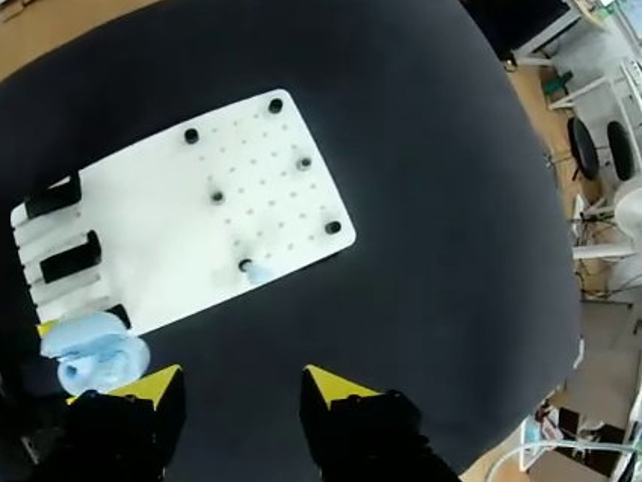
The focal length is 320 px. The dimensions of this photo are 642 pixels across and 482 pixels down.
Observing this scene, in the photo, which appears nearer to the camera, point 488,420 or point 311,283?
point 311,283

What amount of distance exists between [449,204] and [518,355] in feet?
0.731

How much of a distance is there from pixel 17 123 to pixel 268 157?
0.282 meters

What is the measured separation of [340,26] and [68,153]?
0.325 m

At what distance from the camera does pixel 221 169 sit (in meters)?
0.258

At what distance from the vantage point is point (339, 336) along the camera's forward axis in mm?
279

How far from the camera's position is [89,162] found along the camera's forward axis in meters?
0.230

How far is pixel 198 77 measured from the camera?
265mm

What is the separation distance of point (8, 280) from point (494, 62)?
0.687 m

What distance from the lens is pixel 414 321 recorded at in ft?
0.988

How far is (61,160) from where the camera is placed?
22.2 cm

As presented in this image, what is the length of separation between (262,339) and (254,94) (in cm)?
22.5

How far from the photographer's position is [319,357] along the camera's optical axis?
0.272 m

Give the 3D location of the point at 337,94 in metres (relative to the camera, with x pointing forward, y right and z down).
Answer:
(0.301, 0.022, -0.148)

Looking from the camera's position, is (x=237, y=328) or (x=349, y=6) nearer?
(x=237, y=328)

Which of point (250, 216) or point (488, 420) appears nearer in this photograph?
point (250, 216)

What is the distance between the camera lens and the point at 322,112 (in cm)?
29.4

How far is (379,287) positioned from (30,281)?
12.89 inches

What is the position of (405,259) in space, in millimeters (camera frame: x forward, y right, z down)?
(303, 83, 17)

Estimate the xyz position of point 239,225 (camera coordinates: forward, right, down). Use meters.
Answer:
(0.258, -0.067, -0.013)

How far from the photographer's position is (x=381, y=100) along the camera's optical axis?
12.40 inches
